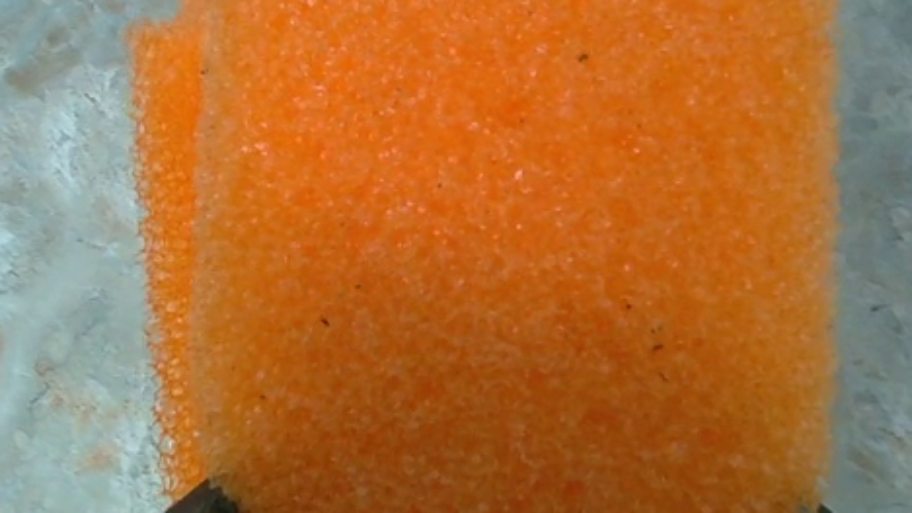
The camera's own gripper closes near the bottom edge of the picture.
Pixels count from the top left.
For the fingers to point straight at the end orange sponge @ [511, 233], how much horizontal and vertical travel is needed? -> 0.001 metres right / 0.038 metres up
